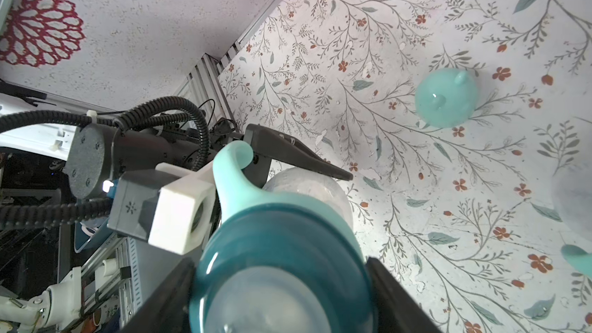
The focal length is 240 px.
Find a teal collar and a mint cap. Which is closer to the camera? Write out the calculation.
Teal collar: pixel (274, 235), depth ≈ 7.6 cm
Mint cap: pixel (446, 99), depth ≈ 27.3 cm
Comparison: 7.6 < 27.3
Closer to the camera: teal collar
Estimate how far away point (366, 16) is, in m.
0.40
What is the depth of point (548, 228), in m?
0.24
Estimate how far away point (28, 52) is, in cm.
48.3
